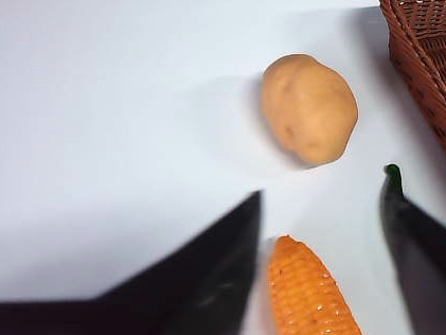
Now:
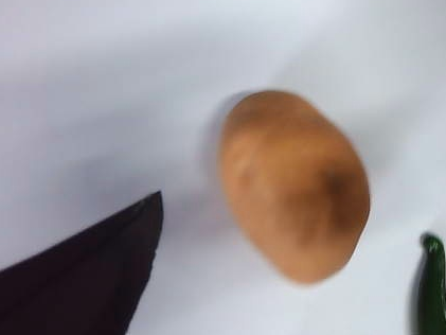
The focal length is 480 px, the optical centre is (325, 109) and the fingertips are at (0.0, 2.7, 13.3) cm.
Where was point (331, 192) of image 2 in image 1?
[338, 95]
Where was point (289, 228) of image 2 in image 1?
[316, 111]
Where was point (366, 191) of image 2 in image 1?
[356, 103]
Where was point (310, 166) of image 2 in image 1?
[326, 81]
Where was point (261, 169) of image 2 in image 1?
[298, 80]
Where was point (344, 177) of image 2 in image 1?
[345, 90]
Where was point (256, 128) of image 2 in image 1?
[292, 62]
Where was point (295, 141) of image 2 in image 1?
[316, 68]
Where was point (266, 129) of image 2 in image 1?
[298, 62]
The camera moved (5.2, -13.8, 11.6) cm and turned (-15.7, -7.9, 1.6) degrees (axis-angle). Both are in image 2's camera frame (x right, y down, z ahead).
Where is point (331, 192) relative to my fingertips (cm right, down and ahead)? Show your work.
In image 1: (338, 95)
Lens distortion: small
Without the rotation = (338, 95) rotated by (15.7, 7.9, -1.6) degrees = (405, -44)
Parallax in y = -44 - 192 = -236 px
Pixels from centre = -44 - 109 = -153 px
Depth = (focal length · move down - pixels from centre · move ahead) / parallax = (480 · (-13.8) - (-153) · 11.6) / (-236) = (-6624 - (-1774.8)) / (-236) = -4849.2 / (-236) = 20.5 cm
Right of the camera = (x - centre x) · depth / focal length = (331 - 325) · 20.5 / 480 = 0.3 cm
Down from the camera = (y - centre y) · depth / focal length = (192 - 109) · 20.5 / 480 = 3.5 cm
From the fingertips = (right, down, depth) - fingertips = (0.3, 3.5, 20.5) - (0.0, 2.7, 13.3) = (0.3, 0.8, 7.2) cm
Between the fingers? no
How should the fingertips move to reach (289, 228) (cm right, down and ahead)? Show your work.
In image 1: (316, 111)
Lens distortion: small
Without the rotation = (316, 111) rotated by (15.7, 7.9, -1.6) degrees = (382, -25)
Parallax in y = -25 - 228 = -253 px
Pixels from centre = -25 - 109 = -134 px
Depth = (focal length · move down - pixels from centre · move ahead) / parallax = (480 · (-13.8) - (-134) · 11.6) / (-253) = (-6624 - (-1554.4)) / (-253) = -5069.6 / (-253) = 20.0 cm
Right of the camera = (x - centre x) · depth / focal length = (289 - 325) · 20.0 / 480 = -1.5 cm
Down from the camera = (y - centre y) · depth / focal length = (228 - 109) · 20.0 / 480 = 5.0 cm
From the fingertips = (right, down, depth) - fingertips = (-1.5, 5.0, 20.0) - (0.0, 2.7, 13.3) = (-1.5, 2.3, 6.7) cm
Between the fingers? no
